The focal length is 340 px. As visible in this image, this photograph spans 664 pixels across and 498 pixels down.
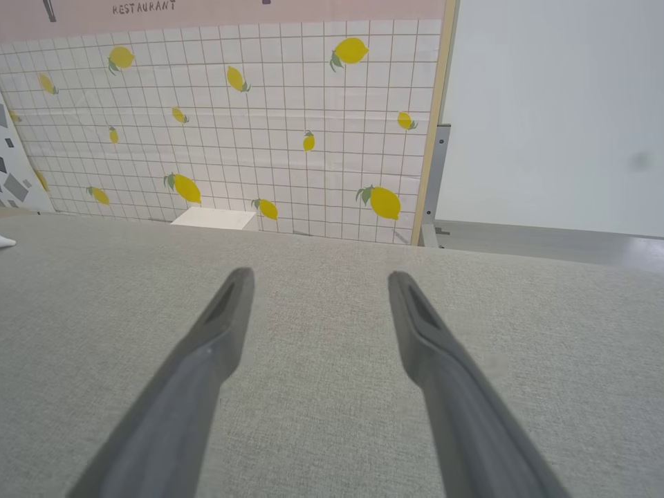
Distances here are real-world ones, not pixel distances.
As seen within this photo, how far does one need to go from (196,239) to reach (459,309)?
0.325m

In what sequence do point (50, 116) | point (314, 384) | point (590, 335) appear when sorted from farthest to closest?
point (50, 116), point (590, 335), point (314, 384)

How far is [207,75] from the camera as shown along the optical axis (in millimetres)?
821

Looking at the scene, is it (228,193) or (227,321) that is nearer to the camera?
(227,321)

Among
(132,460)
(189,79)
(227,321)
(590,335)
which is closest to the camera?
(132,460)

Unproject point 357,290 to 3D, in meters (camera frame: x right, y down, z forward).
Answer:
(0.026, 0.042, 0.348)

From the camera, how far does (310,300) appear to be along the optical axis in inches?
13.03

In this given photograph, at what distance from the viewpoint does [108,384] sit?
24.2cm

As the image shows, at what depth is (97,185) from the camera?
105.6 centimetres

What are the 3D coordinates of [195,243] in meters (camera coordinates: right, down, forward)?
(-0.175, -0.008, 0.427)

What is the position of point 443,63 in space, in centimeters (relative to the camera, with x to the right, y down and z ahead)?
(23.8, -39.5, 73.3)

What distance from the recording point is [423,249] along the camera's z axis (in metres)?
0.434

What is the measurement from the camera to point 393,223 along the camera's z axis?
94.7cm

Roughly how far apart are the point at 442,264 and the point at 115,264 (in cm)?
37.8

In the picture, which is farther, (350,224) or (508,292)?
(350,224)

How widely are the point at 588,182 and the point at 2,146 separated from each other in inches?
71.98

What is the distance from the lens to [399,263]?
1.315 feet

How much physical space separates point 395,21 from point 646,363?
0.720m

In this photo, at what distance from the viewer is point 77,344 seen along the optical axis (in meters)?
0.273

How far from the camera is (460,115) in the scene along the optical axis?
3.087 ft

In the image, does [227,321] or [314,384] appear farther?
[314,384]

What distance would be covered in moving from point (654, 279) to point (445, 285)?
0.252 metres

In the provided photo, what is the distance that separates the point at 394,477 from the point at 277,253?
0.266m
